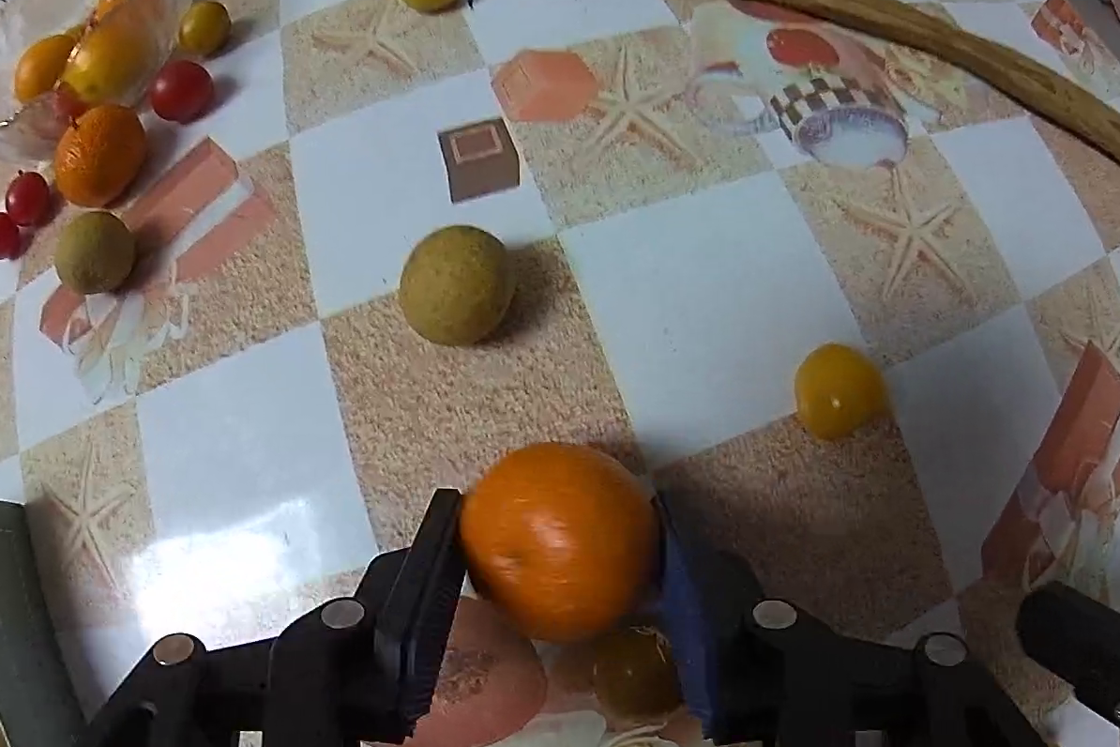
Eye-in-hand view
If a laser pointer held at the brown-green round fruit at (456,284) put its dot on the yellow tomato at (839,390), in which direction across the image was it shining, left or right?
right
Treated as a south-up map, would the yellow tomato at (839,390) lie to the north of the orange at (559,541)?
no
If someone who confuses left with right were asked to point at the object on the left here, which would they point at, the yellow tomato at (839,390) or the orange at (559,541)?
the yellow tomato
